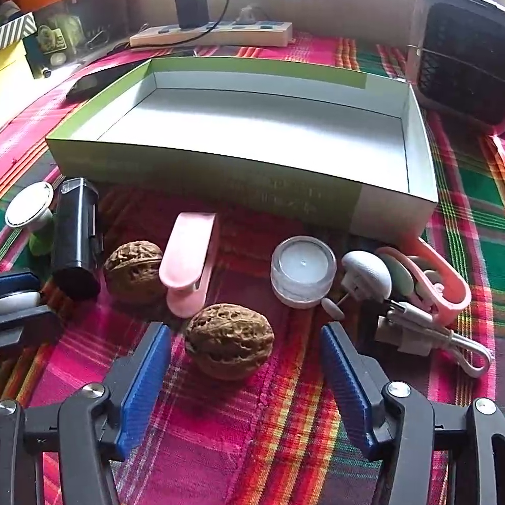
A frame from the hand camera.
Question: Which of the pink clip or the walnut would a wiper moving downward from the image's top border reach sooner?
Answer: The pink clip

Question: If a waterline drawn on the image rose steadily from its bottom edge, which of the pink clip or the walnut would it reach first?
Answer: The walnut

